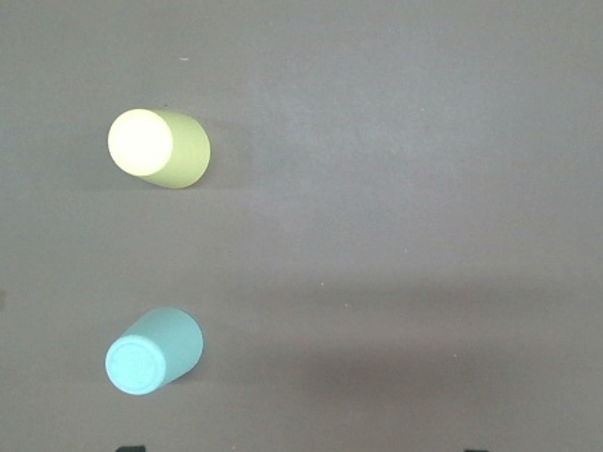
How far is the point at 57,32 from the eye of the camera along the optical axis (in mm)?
566

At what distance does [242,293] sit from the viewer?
0.556 m

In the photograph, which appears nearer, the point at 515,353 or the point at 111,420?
the point at 515,353

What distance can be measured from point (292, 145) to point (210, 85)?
0.329 feet

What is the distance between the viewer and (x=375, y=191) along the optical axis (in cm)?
53.4

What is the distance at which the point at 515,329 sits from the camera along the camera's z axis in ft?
1.712

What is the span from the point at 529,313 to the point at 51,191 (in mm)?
504

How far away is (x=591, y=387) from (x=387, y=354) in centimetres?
21.2

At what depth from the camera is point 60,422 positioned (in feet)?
1.930

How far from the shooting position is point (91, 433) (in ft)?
1.918

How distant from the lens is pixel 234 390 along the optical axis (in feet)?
1.843

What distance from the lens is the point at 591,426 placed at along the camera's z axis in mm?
516

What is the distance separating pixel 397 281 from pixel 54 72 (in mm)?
403

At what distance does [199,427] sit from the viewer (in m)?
0.569

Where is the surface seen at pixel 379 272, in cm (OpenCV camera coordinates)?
(8.0, 4.8, 53.7)

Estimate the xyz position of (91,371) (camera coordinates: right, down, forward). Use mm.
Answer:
(-223, 156, 580)

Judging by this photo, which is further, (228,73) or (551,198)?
(228,73)

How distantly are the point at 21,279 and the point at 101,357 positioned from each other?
117mm

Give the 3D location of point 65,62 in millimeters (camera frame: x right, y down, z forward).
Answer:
(-234, -162, 566)

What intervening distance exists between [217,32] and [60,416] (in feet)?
1.437
